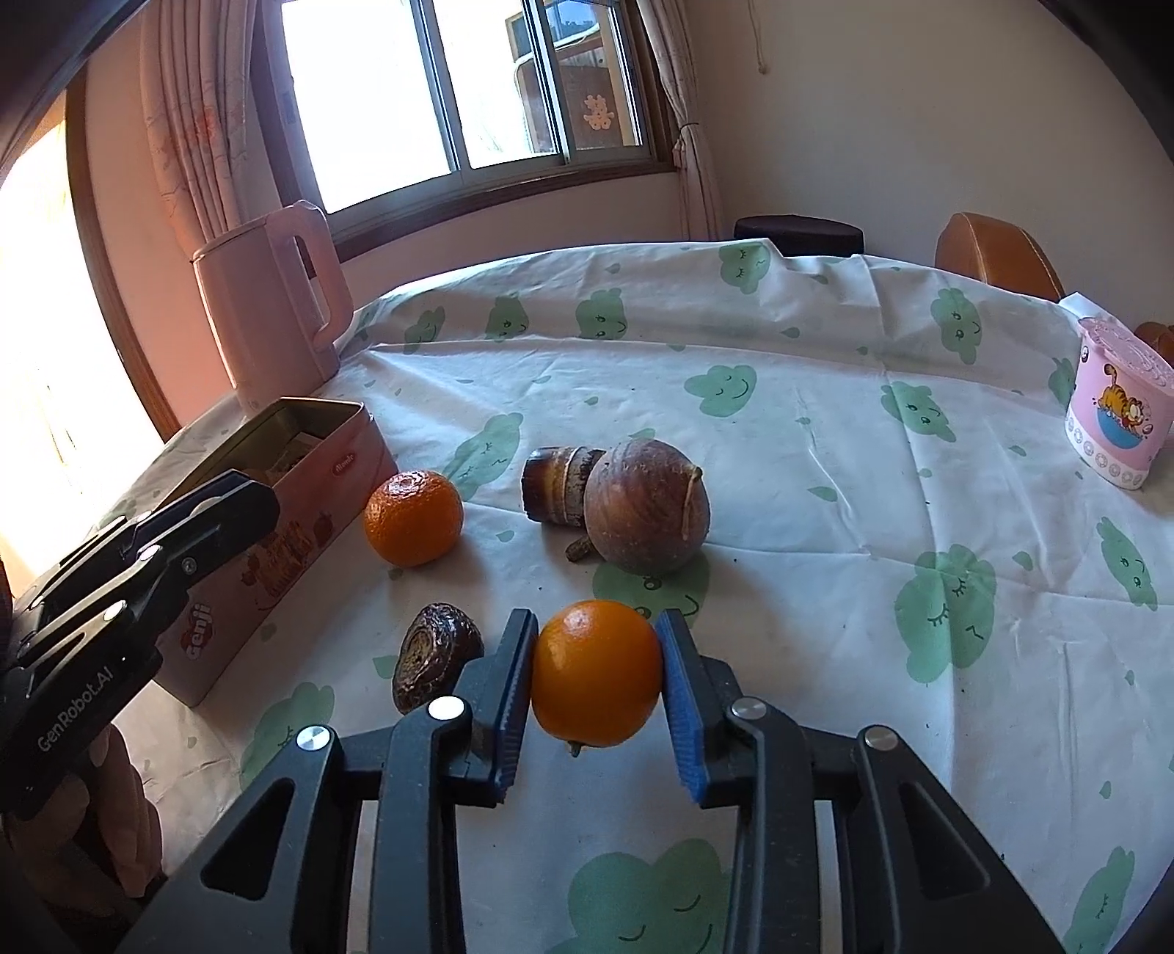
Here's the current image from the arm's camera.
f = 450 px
> Using top-left origin pixel coordinates, which of the pink kettle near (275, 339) or the large brownish round fruit near (646, 505) has the minimum vertical coordinate?
The pink kettle
> If the bigger mandarin near (596, 654) were pushed straight away from the pink kettle, which way would it move from the camera's view, right or left?
Right
> Reading the picture upward from its lower edge, which comes last, the large brownish round fruit near (646, 505) or the pink kettle?
The pink kettle
> In a horizontally flipped copy of this image, which side of the large brownish round fruit near (646, 505) would the pink kettle be on, left or right?
Right
> Of the statements the pink kettle is nearer or the bigger mandarin near (596, 654) is nearer, regarding closeness to the lens, which one is an error?
The pink kettle is nearer
